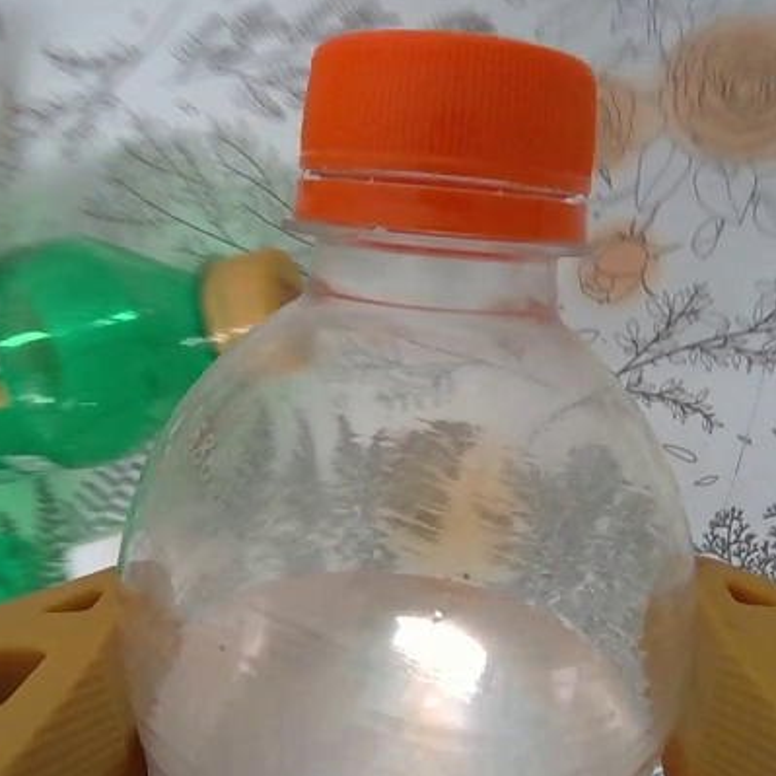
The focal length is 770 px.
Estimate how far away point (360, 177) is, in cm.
6.8
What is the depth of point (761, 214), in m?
0.20
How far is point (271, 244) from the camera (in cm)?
22.7
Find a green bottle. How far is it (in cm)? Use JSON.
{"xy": [39, 358], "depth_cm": 17.8}
